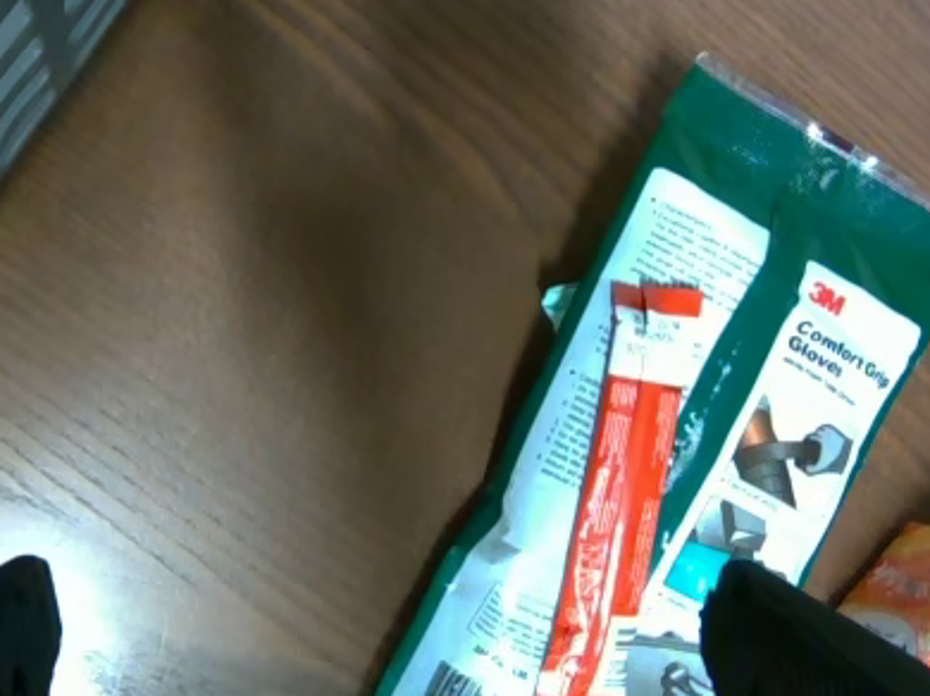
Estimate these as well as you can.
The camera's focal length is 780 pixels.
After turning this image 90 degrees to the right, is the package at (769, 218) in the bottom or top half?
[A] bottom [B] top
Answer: [A] bottom
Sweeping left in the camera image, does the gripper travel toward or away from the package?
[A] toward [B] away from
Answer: [B] away from
